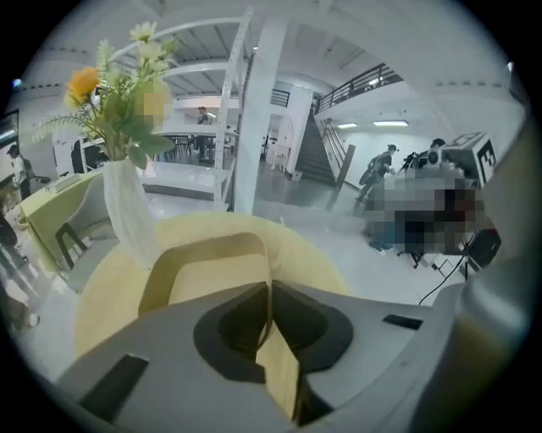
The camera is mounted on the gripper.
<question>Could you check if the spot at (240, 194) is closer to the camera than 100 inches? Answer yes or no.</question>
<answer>Yes.</answer>
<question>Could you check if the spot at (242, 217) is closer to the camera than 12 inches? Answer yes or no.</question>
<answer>No.</answer>
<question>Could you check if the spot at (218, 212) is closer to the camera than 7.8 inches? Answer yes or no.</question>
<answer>No.</answer>
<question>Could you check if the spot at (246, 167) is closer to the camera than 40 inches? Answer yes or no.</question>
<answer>No.</answer>
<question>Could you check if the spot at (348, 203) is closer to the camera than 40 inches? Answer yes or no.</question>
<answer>No.</answer>
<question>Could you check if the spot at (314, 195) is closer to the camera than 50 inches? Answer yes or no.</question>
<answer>No.</answer>
